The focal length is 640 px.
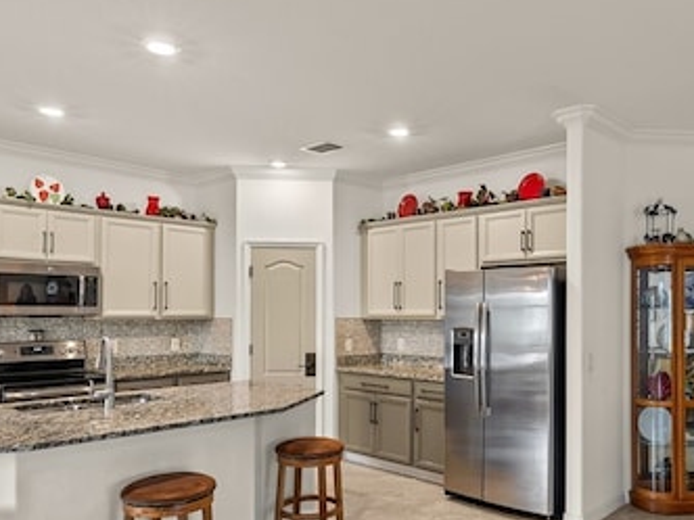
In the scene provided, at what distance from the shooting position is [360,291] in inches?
254

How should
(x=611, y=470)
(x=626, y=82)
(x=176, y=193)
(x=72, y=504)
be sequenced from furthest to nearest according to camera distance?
(x=176, y=193) > (x=611, y=470) > (x=626, y=82) > (x=72, y=504)

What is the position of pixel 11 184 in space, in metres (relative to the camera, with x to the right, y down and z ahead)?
(-2.69, -0.58, 5.57)

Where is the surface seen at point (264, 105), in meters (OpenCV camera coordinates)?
(-0.52, -1.01, 4.40)

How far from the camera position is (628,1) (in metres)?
2.78

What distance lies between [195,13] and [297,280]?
3.28m

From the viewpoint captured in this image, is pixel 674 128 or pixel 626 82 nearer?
pixel 626 82

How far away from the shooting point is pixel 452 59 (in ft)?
11.5

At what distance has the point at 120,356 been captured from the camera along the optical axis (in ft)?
19.7

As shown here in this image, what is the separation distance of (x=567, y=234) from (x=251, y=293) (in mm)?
2993

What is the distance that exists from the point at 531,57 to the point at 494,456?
2.75 metres

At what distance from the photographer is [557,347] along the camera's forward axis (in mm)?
4289

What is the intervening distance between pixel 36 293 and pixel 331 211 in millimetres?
2557

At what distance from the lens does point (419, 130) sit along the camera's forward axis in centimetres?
485

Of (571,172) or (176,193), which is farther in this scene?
(176,193)

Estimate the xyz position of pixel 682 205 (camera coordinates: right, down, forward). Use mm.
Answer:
(2585, -415, 4681)

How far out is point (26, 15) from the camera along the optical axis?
3.23 metres

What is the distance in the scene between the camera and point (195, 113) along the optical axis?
463cm

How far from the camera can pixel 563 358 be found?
170 inches

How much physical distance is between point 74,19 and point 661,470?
4.62m

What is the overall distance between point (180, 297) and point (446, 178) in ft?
9.02

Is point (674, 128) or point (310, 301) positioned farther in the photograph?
point (310, 301)

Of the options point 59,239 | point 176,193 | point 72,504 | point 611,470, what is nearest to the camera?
point 72,504
